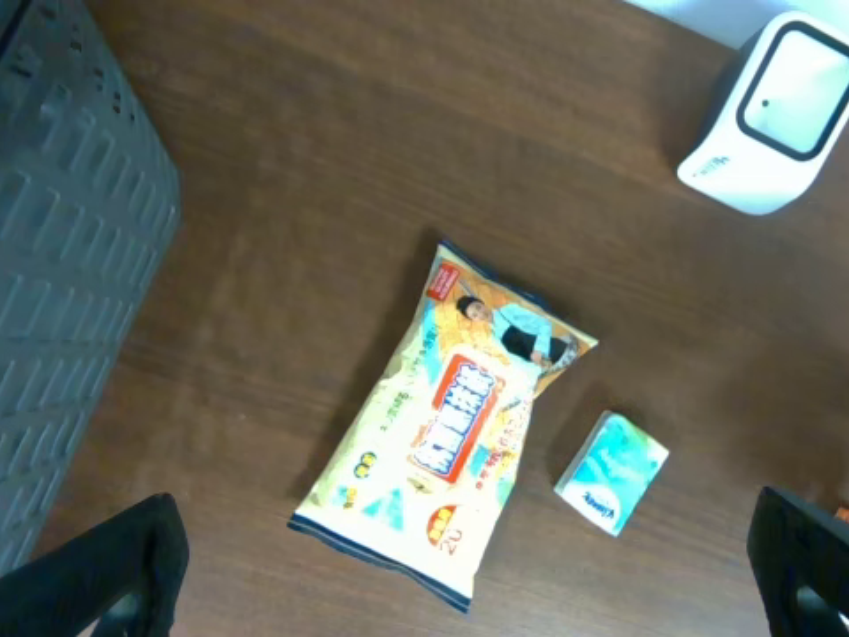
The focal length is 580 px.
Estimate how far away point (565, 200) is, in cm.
46.8
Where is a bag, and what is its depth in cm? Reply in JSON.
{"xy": [402, 505], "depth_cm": 39.4}
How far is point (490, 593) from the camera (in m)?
0.427
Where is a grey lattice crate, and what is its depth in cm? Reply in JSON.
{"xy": [43, 222], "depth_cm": 23.6}
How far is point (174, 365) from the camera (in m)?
0.406
